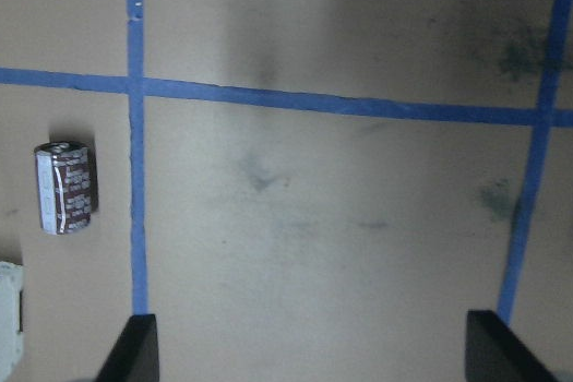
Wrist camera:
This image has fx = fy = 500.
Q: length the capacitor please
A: close to 0.055 meters
